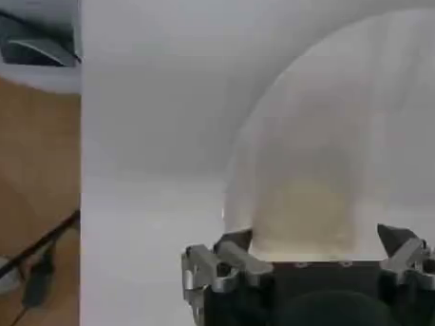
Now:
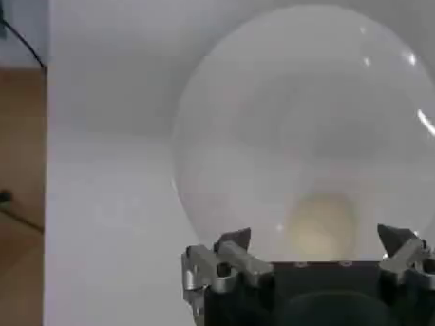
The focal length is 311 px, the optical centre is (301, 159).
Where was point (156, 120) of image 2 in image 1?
[205, 173]
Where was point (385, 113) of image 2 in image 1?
out of view
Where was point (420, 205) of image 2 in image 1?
out of view
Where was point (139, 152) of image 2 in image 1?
[184, 214]
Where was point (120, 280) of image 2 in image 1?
out of view
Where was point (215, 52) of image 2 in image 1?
[279, 84]
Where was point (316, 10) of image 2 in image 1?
[419, 17]
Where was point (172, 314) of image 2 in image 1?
out of view
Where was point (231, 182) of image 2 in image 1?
[300, 253]
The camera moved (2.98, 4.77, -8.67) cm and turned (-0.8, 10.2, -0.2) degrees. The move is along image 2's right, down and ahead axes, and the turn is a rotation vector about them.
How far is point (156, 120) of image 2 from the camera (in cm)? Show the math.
Match in image 1: (205, 173)
Lens distortion: small
Without the rotation = (205, 173) rotated by (0.8, -10.2, 0.2) degrees = (140, 169)
Parallax in y = 169 - 120 = 49 px
Pixels from centre = 169 - 159 = 10 px
Depth = (focal length * move down - pixels from centre * move ahead) / parallax = (311 * 4.77 - 10 * (-8.67)) / 49 = (1483.47 - (-86.7)) / 49 = 1570.17 / 49 = 32.0 cm
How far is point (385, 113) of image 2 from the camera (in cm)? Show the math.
Match in image 1: out of view, so can't triangulate
Depth by eye: about 36.6 cm
